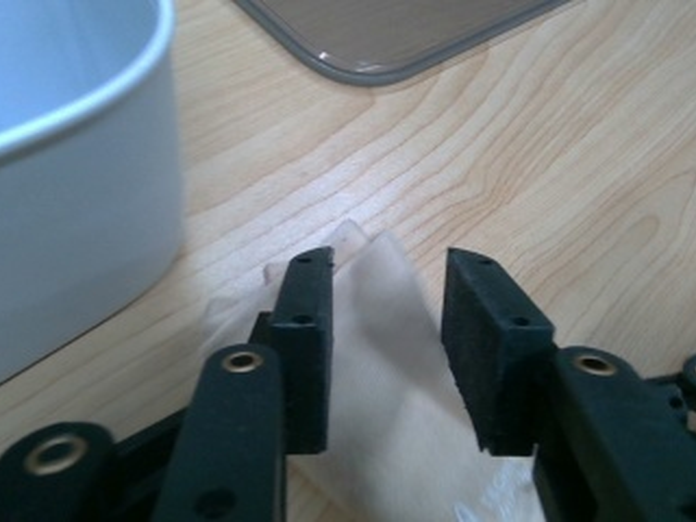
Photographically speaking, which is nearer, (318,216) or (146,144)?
(146,144)

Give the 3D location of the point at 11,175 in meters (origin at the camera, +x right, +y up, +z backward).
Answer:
(-0.054, 0.014, -0.075)

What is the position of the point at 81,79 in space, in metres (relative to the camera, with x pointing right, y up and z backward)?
(-0.086, 0.059, -0.151)

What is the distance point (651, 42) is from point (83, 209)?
13.11 inches

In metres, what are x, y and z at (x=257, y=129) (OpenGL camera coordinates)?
(-0.036, 0.053, -0.188)

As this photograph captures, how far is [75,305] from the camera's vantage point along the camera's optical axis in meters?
0.118

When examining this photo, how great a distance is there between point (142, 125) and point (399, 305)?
8.3cm

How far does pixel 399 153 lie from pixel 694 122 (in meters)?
0.176

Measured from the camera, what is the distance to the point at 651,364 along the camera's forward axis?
0.546 feet

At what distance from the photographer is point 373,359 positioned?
0.405ft

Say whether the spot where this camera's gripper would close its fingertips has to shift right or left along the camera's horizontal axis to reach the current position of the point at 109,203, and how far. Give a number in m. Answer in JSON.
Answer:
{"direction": "left", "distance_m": 0.058}

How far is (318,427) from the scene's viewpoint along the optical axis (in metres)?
0.080

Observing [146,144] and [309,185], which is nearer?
[146,144]

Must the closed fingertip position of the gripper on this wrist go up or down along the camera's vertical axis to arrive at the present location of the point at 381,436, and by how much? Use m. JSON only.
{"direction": "down", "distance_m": 0.032}

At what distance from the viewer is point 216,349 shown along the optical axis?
0.448 feet

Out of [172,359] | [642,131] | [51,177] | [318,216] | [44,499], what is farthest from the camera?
[642,131]

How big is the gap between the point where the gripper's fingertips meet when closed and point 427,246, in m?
0.065

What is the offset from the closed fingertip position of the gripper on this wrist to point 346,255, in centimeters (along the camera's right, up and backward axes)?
(-0.9, 0.9, -4.6)

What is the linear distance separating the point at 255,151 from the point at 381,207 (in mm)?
53

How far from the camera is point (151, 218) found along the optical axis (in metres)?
0.116

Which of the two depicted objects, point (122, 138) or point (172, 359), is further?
point (172, 359)

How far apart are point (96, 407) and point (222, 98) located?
12.7 centimetres

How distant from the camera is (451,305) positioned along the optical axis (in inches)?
3.95

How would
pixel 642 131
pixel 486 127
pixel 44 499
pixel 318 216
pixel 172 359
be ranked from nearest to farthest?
pixel 44 499
pixel 172 359
pixel 318 216
pixel 486 127
pixel 642 131

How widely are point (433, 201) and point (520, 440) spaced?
121mm

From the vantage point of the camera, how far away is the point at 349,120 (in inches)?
7.90

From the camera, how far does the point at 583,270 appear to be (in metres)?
0.183
